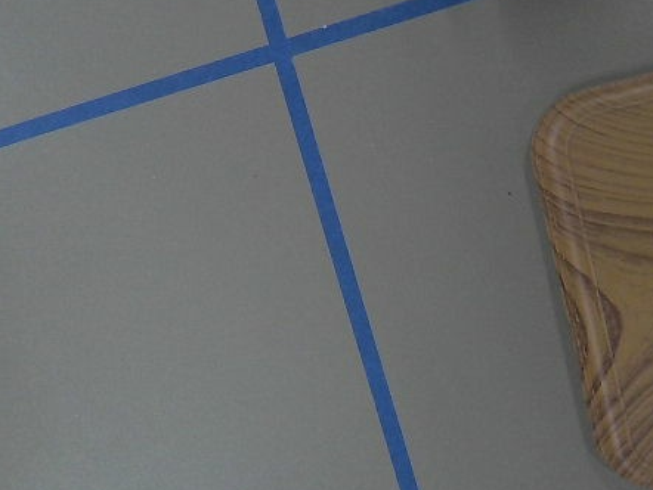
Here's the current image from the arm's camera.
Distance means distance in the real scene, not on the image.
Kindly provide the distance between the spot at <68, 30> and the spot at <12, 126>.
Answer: ~63 mm
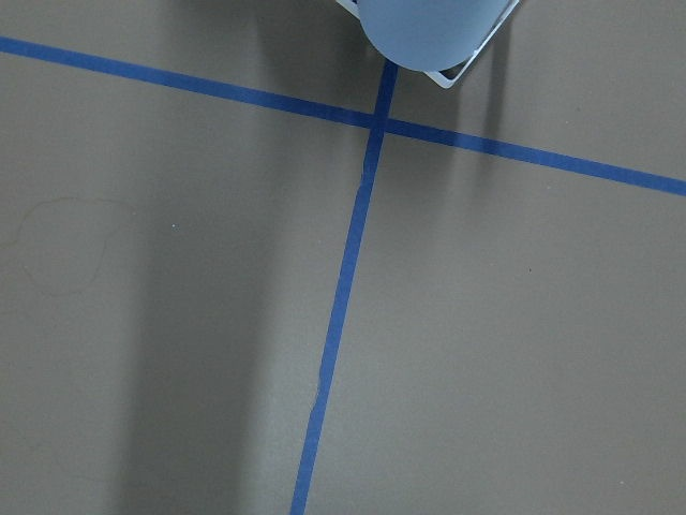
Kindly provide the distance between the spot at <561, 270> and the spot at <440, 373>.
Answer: ~113 mm
